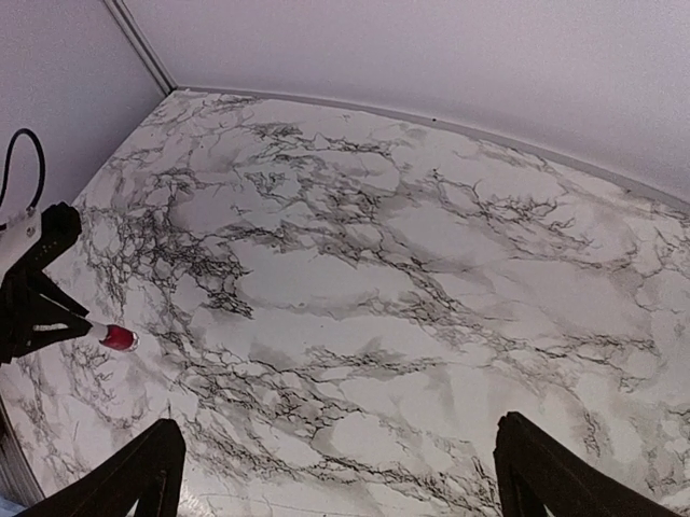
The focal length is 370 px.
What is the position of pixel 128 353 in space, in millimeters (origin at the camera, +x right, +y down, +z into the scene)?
(-255, 120, 399)

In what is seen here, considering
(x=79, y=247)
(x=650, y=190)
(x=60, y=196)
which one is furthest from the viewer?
(x=60, y=196)

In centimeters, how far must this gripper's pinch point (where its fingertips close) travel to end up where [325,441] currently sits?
23.1

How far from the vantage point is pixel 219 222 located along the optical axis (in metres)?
0.466

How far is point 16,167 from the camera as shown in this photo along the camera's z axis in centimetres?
54.0

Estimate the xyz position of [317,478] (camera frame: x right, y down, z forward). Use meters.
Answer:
(-0.016, 0.191, 0.281)

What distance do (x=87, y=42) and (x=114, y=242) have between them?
1.554 feet

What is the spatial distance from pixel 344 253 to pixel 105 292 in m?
0.355

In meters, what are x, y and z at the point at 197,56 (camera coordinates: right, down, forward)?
(-0.280, -0.405, 0.646)

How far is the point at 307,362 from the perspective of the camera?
340 mm

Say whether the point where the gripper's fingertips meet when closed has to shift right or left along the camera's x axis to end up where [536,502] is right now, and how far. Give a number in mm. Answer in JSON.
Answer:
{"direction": "right", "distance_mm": 53}

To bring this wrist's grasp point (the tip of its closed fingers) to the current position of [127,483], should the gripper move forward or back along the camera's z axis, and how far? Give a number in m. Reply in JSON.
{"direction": "back", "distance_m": 0.031}

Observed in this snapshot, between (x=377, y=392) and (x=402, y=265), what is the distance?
12.7 centimetres

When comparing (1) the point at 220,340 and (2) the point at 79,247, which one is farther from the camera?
(2) the point at 79,247

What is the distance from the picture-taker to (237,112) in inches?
23.52

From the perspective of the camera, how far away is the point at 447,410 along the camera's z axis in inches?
11.16

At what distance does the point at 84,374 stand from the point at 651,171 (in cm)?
76.0

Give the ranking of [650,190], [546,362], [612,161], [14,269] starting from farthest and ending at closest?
1. [612,161]
2. [650,190]
3. [546,362]
4. [14,269]

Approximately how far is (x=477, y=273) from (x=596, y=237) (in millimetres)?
140

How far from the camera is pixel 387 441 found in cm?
28.4

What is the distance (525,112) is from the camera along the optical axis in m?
0.389

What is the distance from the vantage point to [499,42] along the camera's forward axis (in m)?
0.333

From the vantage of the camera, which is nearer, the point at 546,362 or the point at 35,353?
the point at 546,362

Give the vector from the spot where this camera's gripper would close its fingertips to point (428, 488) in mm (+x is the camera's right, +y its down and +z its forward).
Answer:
(73, 136, 161)

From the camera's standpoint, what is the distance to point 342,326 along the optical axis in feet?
1.146

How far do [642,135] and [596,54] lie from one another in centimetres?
10.9

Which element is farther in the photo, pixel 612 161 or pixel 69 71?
pixel 69 71
